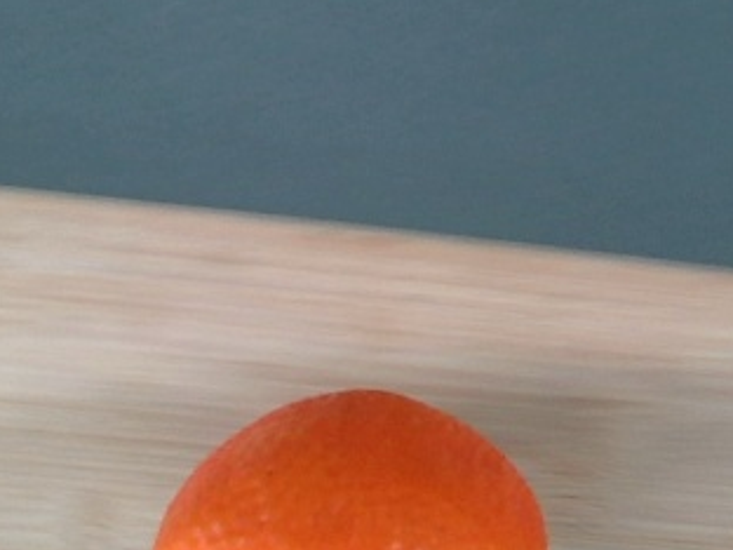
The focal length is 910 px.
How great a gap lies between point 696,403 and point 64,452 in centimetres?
16.2

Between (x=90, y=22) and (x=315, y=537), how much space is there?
0.513 feet

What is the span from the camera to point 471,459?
0.138 metres

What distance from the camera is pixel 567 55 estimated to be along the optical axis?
9.12 inches

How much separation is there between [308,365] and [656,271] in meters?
0.091

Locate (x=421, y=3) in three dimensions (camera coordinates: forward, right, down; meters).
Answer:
(0.229, 0.014, -0.068)

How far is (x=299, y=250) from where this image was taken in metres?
0.226

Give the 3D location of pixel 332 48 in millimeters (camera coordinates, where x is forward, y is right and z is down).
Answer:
(230, -8, -57)

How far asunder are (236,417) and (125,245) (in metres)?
0.051

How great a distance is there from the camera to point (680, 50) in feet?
0.760

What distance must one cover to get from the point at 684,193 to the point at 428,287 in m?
0.073

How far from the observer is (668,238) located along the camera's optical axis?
0.782 feet

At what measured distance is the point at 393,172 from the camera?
23.5 centimetres

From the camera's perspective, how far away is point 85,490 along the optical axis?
0.234 meters

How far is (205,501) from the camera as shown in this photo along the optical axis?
0.432 feet

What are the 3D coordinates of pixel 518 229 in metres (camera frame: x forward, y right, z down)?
(0.237, 0.040, -0.012)

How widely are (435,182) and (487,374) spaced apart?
51 mm

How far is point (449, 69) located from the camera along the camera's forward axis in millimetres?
232
